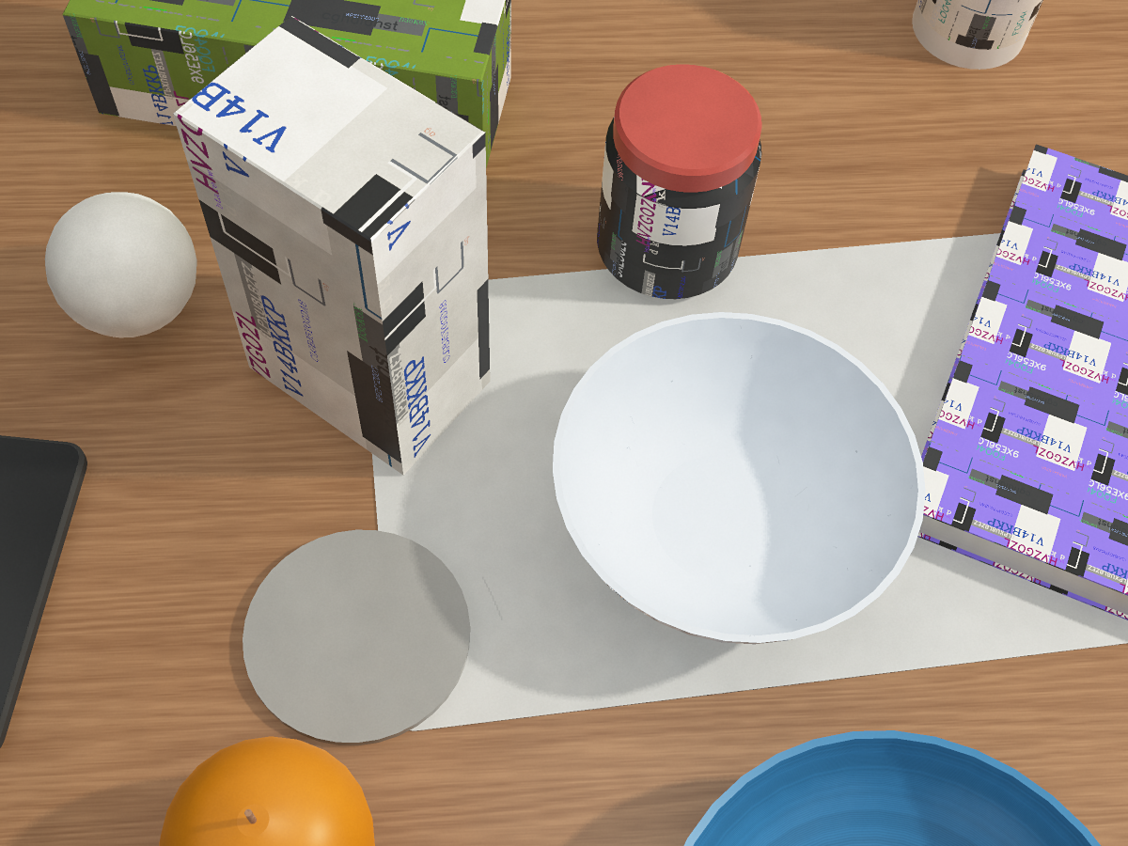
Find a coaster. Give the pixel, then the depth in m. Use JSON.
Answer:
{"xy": [356, 637], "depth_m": 0.579}

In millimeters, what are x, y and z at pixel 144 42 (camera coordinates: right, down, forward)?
(-204, -185, 671)

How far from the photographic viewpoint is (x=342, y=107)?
19.78 inches

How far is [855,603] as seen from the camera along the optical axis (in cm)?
54.7

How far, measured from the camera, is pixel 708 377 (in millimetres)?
626

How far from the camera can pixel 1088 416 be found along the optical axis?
0.628 meters

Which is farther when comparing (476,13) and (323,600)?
(476,13)

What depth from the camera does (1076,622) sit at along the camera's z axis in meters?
0.599

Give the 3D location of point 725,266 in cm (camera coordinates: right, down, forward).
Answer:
(7.8, -7.5, 66.5)

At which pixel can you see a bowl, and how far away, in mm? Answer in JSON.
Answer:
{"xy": [739, 477], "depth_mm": 624}

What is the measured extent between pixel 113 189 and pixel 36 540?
0.200 meters

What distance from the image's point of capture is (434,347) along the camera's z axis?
57.1cm

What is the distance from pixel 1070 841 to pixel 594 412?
254 mm

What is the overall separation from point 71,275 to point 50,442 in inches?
2.97

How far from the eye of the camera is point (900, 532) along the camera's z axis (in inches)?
22.44

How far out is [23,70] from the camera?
0.738 meters

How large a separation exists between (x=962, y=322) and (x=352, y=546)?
12.39 inches

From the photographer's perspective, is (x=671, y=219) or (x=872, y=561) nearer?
(x=872, y=561)

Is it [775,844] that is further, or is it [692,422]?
[692,422]
